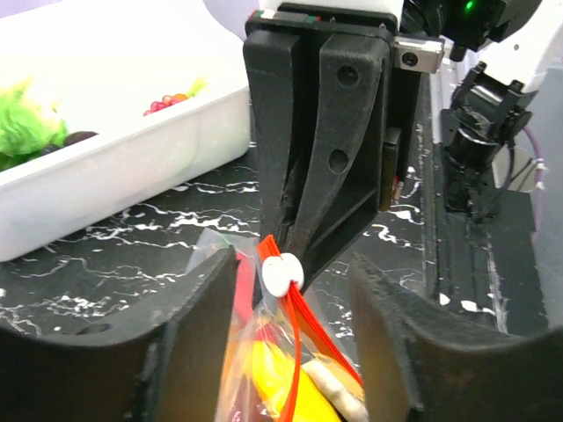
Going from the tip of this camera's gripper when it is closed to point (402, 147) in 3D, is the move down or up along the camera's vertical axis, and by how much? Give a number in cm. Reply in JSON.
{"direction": "up", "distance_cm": 5.1}

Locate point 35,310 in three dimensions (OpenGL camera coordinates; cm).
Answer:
(-28.7, -11.7, -44.8)

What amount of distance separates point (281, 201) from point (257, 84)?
0.05 meters

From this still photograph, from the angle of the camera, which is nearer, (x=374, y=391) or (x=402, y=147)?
(x=374, y=391)

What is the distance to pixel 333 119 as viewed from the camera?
0.14m

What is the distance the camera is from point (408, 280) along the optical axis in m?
0.45

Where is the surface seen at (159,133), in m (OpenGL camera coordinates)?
(-0.137, 0.088, -0.434)

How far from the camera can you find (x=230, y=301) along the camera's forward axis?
151 millimetres

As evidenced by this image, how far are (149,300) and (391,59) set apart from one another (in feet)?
0.38

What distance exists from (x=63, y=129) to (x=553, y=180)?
0.69 metres

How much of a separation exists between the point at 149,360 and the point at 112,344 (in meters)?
0.01

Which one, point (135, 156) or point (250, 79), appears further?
point (135, 156)

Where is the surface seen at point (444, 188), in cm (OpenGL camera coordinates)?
(22.6, 3.1, -51.9)

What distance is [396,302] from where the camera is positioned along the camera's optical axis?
9.3 cm

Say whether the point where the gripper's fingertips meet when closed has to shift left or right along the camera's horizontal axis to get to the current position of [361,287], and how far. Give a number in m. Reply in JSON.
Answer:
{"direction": "right", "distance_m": 0.024}

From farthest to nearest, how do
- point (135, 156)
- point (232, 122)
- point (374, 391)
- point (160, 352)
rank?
point (232, 122) > point (135, 156) > point (374, 391) > point (160, 352)

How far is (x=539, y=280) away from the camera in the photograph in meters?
0.44

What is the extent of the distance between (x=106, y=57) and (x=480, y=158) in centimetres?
58.7

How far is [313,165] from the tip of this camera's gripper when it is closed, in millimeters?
40

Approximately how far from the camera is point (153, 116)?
415mm

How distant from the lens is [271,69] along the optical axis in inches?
5.68

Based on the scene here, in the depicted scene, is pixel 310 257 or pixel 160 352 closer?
pixel 160 352

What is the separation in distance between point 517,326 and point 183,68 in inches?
23.77

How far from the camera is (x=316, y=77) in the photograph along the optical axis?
15.3 cm

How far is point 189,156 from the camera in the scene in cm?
49.6

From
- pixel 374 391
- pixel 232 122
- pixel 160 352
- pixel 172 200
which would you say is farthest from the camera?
pixel 172 200

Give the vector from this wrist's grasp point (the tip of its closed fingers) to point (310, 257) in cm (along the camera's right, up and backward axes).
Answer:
(1.0, 0.0, -1.8)
